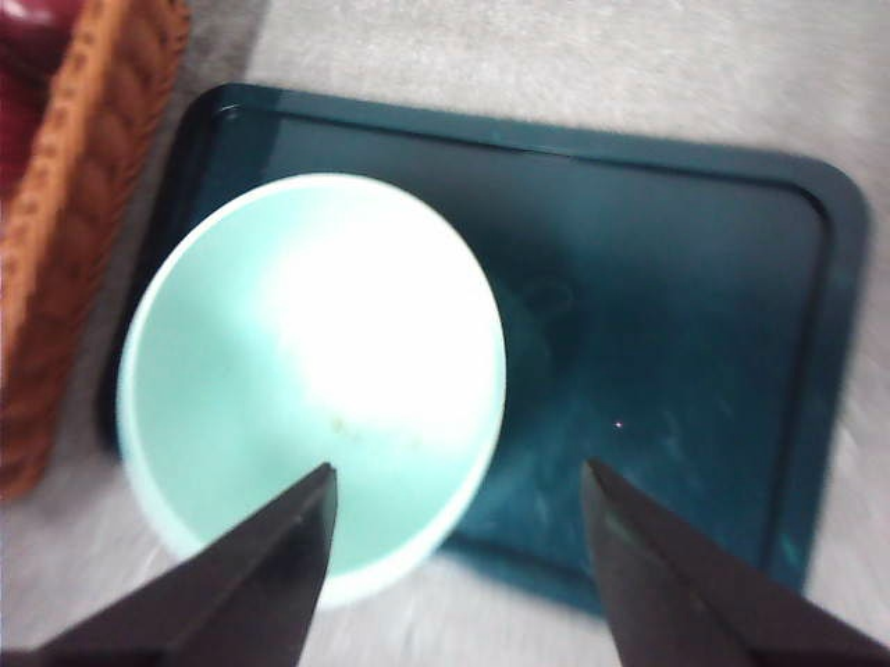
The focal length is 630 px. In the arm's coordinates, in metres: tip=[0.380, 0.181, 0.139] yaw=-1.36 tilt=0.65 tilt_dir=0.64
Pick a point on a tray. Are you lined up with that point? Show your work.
Tray: at (675, 281)
Going straight down, the gripper lands at: (544, 477)
Offset right in the image ≈ 0.046 m
Offset up in the image ≈ 0.067 m
Image right, in the arm's axes = (cos(yaw), sin(yaw)) = (cos(-1.36), sin(-1.36)) = (0.209, -0.978)
Image up, in the arm's axes = (-sin(yaw), cos(yaw)) = (0.978, 0.209)
Move = offset right * image right + offset up * image up = 0.046 * (0.209, -0.978) + 0.067 * (0.978, 0.209) = (0.075, -0.031) m
New position = tip + move = (0.380, 0.181) + (0.075, -0.031) = (0.455, 0.150) m
Distance to move = sqrt(0.075^2 + (-0.031)^2) = 0.081 m
Lined up (within 0.02 m)? 0.081 >= 0.02, so no
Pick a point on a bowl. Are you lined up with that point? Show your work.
Bowl: at (320, 325)
Going straight down, the gripper lands at: (544, 477)
Offset right in the image ≈ -0.082 m
Offset up in the image ≈ 0.055 m
Image right, in the arm's axes = (cos(yaw), sin(yaw)) = (cos(-1.36), sin(-1.36)) = (0.209, -0.978)
Image up, in the arm's axes = (-sin(yaw), cos(yaw)) = (0.978, 0.209)
Move = offset right * image right + offset up * image up = -0.082 * (0.209, -0.978) + 0.055 * (0.978, 0.209) = (0.037, 0.092) m
New position = tip + move = (0.380, 0.181) + (0.037, 0.092) = (0.417, 0.273) m
Distance to move = sqrt(0.037^2 + 0.092^2) = 0.099 m
Lined up (within 0.02 m)? 0.099 >= 0.02, so no
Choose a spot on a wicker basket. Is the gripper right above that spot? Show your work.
Wicker basket: at (113, 84)
Going straight down, the gripper lands at: (544, 477)
Offset right in the image ≈ -0.148 m
Offset up in the image ≈ 0.140 m
Image right, in the arm's axes = (cos(yaw), sin(yaw)) = (cos(-1.36), sin(-1.36)) = (0.209, -0.978)
Image up, in the arm's axes = (-sin(yaw), cos(yaw)) = (0.978, 0.209)
Move = offset right * image right + offset up * image up = -0.148 * (0.209, -0.978) + 0.140 * (0.978, 0.209) = (0.106, 0.174) m
New position = tip + move = (0.380, 0.181) + (0.106, 0.174) = (0.486, 0.355) m
Distance to move = sqrt(0.106^2 + 0.174^2) = 0.204 m
Lined up (within 0.02 m)? 0.204 >= 0.02, so no
